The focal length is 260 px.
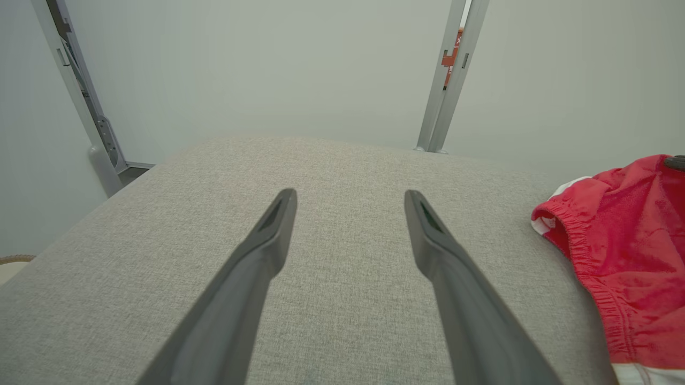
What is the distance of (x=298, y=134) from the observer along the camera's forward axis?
780 mm

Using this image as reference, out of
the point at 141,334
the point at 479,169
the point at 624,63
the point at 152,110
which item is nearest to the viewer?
the point at 141,334

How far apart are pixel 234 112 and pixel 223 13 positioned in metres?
0.251

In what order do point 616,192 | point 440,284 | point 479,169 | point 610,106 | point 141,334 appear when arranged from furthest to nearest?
point 610,106, point 479,169, point 616,192, point 141,334, point 440,284

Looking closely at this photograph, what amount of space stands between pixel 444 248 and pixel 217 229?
0.239 m

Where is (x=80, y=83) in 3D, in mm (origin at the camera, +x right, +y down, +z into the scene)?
(-782, -300, 743)

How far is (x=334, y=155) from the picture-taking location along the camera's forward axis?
1.321ft

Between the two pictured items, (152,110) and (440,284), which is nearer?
(440,284)

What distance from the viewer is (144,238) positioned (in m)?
0.246

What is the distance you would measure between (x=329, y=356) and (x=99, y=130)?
106.4 cm

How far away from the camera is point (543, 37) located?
588 mm

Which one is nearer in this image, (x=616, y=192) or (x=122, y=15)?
(x=616, y=192)

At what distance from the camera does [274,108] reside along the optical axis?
745 mm

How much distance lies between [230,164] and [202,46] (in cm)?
49.6

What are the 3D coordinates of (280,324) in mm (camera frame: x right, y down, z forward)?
(-44, 102, 187)

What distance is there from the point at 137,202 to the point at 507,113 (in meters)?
0.811

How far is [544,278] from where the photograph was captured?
0.749 feet

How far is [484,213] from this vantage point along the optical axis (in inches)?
11.81

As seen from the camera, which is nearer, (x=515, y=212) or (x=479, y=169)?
(x=515, y=212)

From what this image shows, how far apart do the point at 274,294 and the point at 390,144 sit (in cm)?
63.3

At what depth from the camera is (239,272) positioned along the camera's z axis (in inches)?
2.68

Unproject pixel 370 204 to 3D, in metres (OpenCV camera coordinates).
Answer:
(0.032, 0.024, 0.299)

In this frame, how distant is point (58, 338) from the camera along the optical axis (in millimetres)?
169
